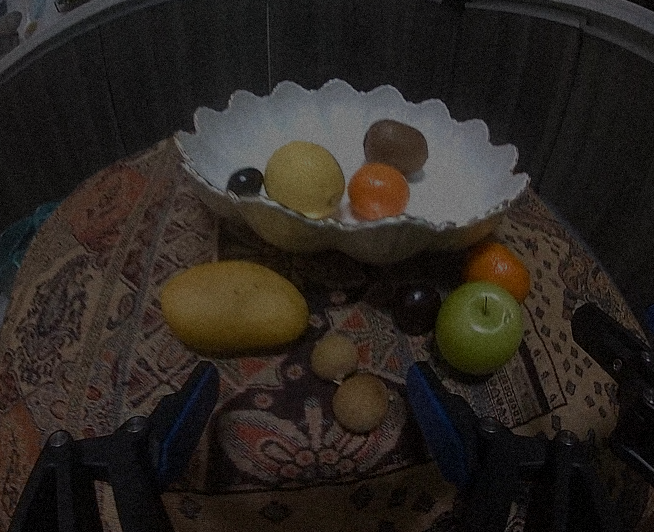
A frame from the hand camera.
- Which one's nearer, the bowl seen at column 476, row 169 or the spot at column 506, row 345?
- The spot at column 506, row 345
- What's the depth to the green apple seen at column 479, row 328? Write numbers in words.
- Twelve centimetres
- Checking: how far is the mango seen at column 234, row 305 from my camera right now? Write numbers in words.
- Thirteen centimetres
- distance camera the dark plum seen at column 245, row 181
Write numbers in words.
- Nineteen centimetres
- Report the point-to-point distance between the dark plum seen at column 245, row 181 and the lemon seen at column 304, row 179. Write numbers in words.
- Four centimetres
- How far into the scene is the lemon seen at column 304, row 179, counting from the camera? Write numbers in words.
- Eighteen centimetres
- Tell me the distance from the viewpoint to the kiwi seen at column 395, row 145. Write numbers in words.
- Twenty-four centimetres
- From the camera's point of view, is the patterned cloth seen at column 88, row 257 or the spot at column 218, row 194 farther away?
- The patterned cloth seen at column 88, row 257
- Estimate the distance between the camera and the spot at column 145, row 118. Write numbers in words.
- Fifty-eight centimetres
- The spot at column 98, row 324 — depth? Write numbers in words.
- Fifteen centimetres
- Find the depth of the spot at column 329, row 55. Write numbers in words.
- Fifty-six centimetres
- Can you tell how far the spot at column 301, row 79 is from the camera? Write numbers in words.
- Sixty centimetres
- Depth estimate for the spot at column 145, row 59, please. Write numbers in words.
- Forty-seven centimetres
